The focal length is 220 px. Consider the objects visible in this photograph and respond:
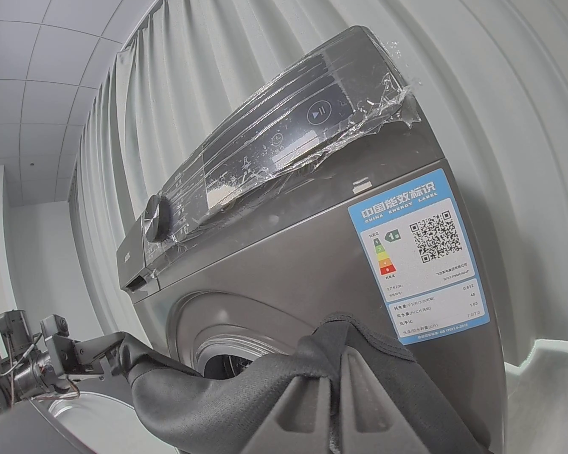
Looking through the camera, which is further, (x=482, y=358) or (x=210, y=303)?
(x=210, y=303)

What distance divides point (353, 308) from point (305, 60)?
0.651 ft

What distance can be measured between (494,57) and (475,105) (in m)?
0.163

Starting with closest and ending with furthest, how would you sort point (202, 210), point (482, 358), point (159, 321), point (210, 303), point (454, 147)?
point (482, 358) < point (202, 210) < point (210, 303) < point (159, 321) < point (454, 147)

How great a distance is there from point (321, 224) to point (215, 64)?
118.3 centimetres

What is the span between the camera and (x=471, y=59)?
0.405 meters

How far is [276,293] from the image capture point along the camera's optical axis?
0.628 feet

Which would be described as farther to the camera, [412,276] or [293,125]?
[293,125]

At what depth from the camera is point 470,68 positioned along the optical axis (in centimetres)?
41.7

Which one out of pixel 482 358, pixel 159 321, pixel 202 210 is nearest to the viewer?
pixel 482 358

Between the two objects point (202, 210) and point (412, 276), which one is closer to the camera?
point (412, 276)

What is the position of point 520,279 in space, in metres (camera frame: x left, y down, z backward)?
(-0.668, 0.155, -0.394)

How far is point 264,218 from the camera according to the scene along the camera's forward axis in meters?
0.183

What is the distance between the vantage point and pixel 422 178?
115 millimetres

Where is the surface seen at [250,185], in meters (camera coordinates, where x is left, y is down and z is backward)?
(0.027, -0.033, -0.176)

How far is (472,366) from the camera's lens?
0.347ft

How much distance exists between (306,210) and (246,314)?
139 mm

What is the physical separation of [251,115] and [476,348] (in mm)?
257

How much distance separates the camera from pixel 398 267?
5.13 inches

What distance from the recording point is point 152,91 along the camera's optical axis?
1.221m

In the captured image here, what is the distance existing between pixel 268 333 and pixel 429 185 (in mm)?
204

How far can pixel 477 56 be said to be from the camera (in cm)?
38.3

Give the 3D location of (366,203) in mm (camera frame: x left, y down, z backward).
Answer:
(-53, -16, -136)
